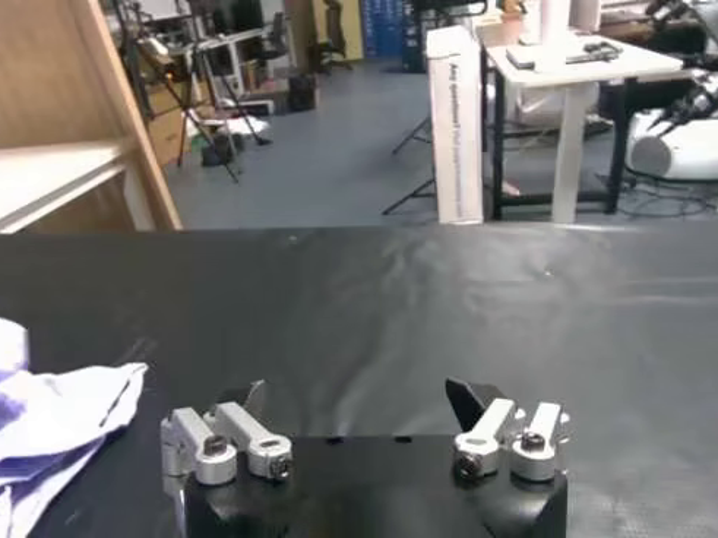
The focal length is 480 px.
Question: Camera-wise, the spot at pixel (x=461, y=70) or the spot at pixel (x=303, y=46), which is closer?
Answer: the spot at pixel (x=461, y=70)

Question: Which is farther out, the spot at pixel (x=339, y=513) or the spot at pixel (x=617, y=202)?
Answer: the spot at pixel (x=617, y=202)

Question: Let me know whether the spot at pixel (x=25, y=288) is farther from the camera than 100 cm. Return a boolean.
Answer: false

Question: please estimate depth for the spot at pixel (x=350, y=301)
Answer: 45.2 cm

Question: Determine the distance from the spot at pixel (x=339, y=513) to the spot at pixel (x=25, y=288).
Answer: 58.2 cm

